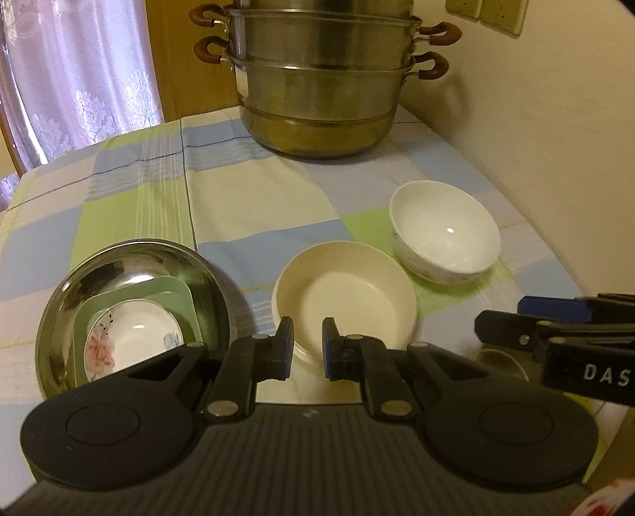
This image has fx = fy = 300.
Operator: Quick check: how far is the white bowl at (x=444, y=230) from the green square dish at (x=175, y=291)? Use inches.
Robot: ~11.7 in
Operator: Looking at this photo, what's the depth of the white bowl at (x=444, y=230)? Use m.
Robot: ~0.314 m
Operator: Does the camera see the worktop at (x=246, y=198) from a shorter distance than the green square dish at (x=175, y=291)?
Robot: nope
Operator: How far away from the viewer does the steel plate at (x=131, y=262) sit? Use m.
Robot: ~0.269 m
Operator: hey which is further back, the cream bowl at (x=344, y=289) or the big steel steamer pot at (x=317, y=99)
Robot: the big steel steamer pot
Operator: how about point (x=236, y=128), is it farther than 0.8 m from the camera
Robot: nope
